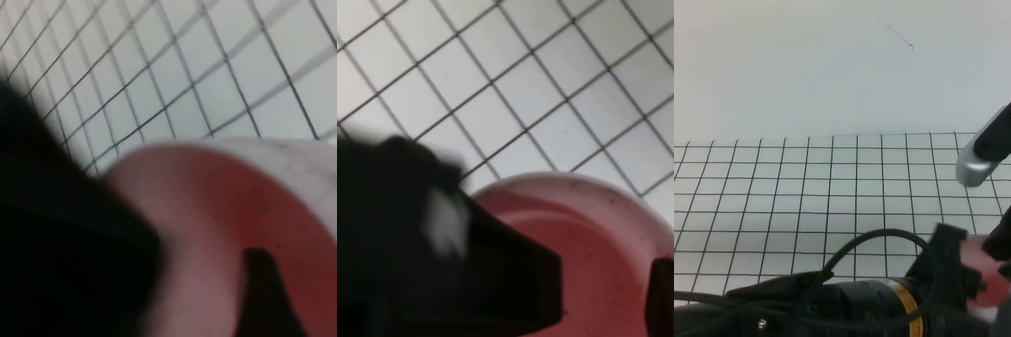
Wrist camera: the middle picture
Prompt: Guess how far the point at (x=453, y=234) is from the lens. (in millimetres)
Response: 81 millimetres

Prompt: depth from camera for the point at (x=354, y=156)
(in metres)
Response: 0.073 metres

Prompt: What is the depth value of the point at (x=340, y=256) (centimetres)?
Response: 6.4 centimetres

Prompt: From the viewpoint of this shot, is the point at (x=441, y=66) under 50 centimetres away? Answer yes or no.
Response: yes

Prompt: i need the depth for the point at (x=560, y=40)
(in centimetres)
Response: 35.8 centimetres

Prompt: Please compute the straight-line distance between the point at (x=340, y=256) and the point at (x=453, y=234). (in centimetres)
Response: 2.2 centimetres

